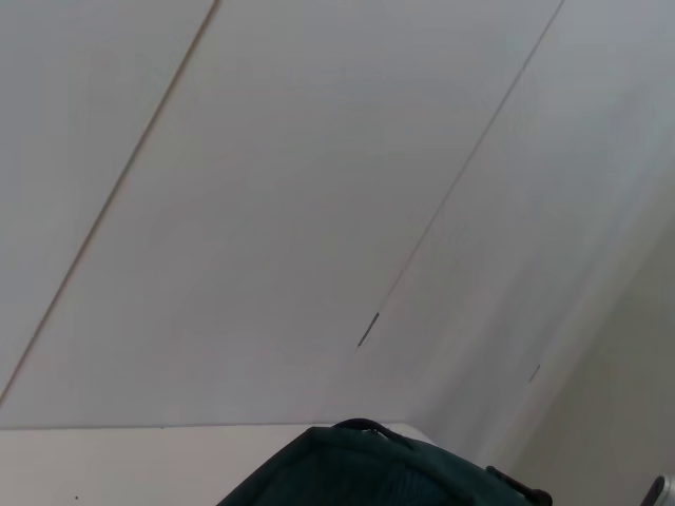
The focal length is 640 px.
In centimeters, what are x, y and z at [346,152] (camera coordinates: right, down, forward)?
(1.3, -8.4, 51.7)

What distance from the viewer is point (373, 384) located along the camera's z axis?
2.559 ft

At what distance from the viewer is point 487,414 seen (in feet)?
3.998

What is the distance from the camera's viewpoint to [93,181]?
1.205ft

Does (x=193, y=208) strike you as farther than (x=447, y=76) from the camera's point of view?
No

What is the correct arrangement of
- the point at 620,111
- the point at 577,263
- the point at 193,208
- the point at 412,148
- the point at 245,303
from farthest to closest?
the point at 577,263 → the point at 620,111 → the point at 412,148 → the point at 245,303 → the point at 193,208

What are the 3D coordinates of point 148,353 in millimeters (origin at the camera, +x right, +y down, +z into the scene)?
(-132, 71, 468)

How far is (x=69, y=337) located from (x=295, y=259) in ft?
0.636

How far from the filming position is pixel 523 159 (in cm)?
77.2

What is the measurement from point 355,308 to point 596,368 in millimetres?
1185

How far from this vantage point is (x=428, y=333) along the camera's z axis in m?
0.822

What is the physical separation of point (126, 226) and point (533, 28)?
454mm

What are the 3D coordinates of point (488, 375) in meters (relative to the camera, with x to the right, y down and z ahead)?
(0.270, 0.205, 1.100)

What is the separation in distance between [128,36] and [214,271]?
0.185 metres

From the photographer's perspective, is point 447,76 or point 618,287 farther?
point 618,287

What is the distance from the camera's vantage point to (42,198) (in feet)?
1.151

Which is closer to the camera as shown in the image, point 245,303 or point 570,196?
point 245,303

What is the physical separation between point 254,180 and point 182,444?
9.18 inches

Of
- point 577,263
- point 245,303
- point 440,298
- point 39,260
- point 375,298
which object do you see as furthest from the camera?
point 577,263

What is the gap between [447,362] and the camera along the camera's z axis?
3.034ft

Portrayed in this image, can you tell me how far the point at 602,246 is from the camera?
1.234 meters

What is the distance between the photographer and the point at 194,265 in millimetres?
456

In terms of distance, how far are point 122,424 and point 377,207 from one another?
0.924 feet
